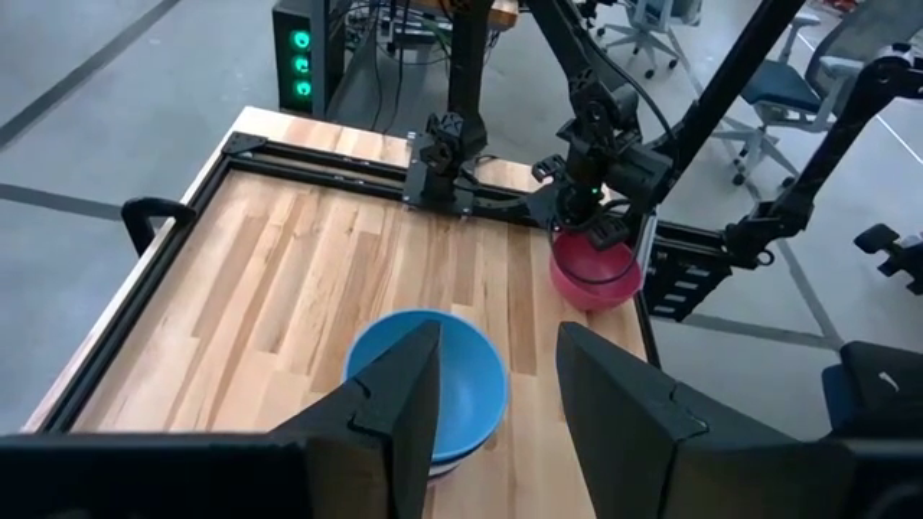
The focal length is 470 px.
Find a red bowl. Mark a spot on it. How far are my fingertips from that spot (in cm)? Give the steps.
Where the fingertips would meet: pixel (508, 345), depth ≈ 11.0 cm
Red bowl: pixel (594, 264), depth ≈ 77.2 cm
Ahead = object depth - fingertip depth = 77.2 - 11.0 = 66.2 cm
Right of the fingertips ≈ 20.4 cm
Down from the fingertips ≈ -1.7 cm
Total distance = sqrt(ahead^2 + right^2 + down^2) = sqrt(66.2^2 + 20.4^2 + (-1.7)^2) = 69.3 cm
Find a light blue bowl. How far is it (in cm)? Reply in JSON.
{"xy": [472, 372], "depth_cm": 46.5}
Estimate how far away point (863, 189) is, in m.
3.323
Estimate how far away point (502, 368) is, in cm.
44.6
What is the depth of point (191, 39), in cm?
270.3
